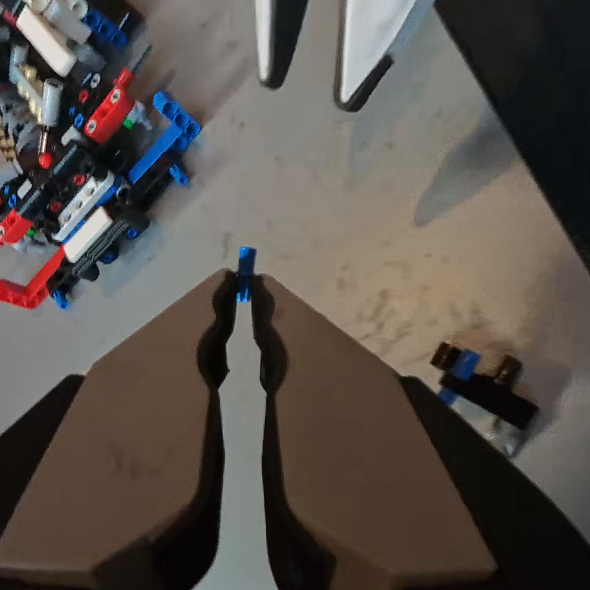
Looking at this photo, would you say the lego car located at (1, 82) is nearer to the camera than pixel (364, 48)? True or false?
False
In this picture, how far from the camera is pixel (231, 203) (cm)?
21.3
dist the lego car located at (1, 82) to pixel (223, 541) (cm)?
22.6
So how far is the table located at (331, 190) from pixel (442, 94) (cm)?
4.8
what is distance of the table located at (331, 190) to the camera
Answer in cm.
19.7
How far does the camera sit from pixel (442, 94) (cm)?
18.8
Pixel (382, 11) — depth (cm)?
12.4
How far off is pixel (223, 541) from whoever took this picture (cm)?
18.1
